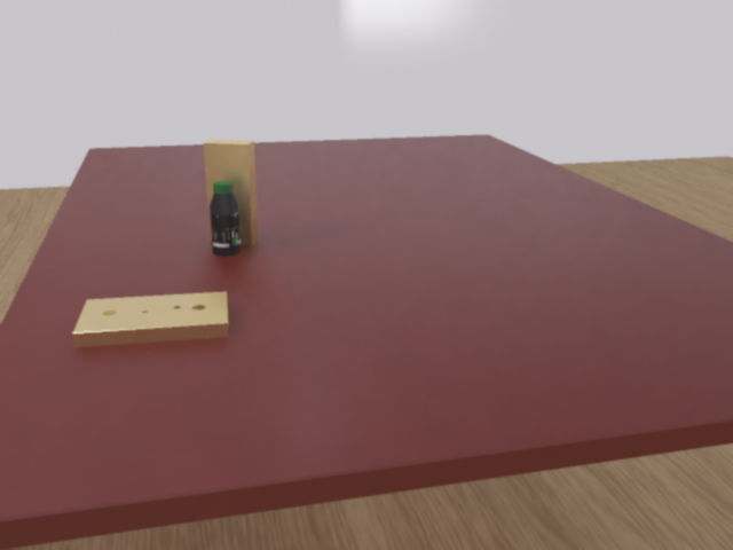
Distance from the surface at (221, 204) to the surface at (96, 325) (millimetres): 327
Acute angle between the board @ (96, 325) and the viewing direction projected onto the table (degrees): 79
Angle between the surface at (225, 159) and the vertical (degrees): 0
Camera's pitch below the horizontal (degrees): 20
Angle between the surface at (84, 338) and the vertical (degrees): 2
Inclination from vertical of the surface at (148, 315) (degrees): 90
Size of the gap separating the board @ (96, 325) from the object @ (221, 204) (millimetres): 196
